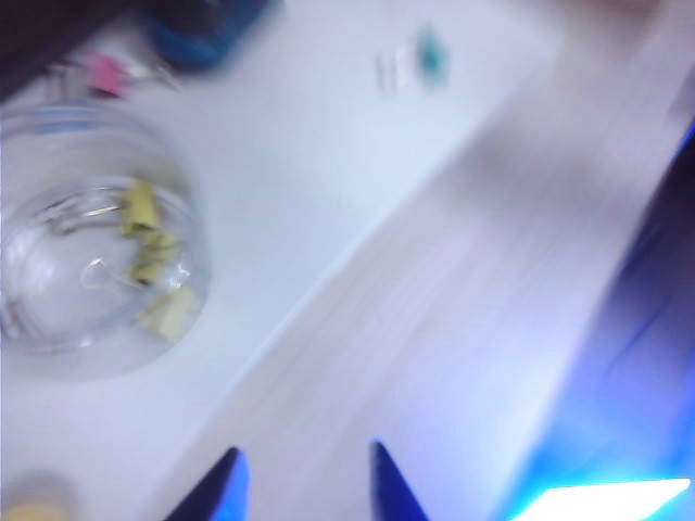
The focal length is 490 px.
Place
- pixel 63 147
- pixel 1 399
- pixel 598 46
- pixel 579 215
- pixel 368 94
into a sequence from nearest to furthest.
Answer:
pixel 1 399
pixel 63 147
pixel 368 94
pixel 579 215
pixel 598 46

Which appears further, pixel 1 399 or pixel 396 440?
pixel 396 440

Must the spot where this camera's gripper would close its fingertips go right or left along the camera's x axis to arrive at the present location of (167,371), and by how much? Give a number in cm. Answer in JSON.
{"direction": "left", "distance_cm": 7.8}

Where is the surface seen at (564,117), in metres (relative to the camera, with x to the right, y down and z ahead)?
(0.168, -0.117, 0.401)

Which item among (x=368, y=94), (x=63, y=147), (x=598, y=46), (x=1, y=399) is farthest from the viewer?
(x=598, y=46)

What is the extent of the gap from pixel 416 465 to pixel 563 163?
10.01 inches

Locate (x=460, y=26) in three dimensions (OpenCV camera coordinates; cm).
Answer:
(7.7, -17.4, 36.7)

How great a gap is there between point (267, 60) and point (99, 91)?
101 millimetres

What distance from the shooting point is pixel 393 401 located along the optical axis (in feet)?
0.973

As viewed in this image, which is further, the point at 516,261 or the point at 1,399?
the point at 516,261

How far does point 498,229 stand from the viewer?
0.355 m

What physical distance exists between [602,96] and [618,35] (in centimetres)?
6.3

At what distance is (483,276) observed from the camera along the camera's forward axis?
34.0cm

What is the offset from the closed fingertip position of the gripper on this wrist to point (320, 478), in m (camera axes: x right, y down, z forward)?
(-0.011, 0.082, 0.178)

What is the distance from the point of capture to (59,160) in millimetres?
261

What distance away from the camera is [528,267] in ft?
1.143

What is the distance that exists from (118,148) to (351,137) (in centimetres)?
13.1

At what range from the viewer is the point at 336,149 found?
29.7 cm

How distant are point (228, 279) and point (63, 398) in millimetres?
88

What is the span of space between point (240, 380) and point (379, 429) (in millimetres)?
98

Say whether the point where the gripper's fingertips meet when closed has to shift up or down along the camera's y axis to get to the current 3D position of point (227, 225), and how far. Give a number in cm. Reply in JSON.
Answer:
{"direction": "up", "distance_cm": 5.8}

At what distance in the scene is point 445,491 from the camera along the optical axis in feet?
0.919

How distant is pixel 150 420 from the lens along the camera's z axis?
219 mm

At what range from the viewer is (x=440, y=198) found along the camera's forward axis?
354 millimetres

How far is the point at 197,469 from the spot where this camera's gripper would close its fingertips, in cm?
15.0

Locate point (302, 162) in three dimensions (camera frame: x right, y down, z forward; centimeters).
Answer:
(-3.2, -5.9, 28.9)
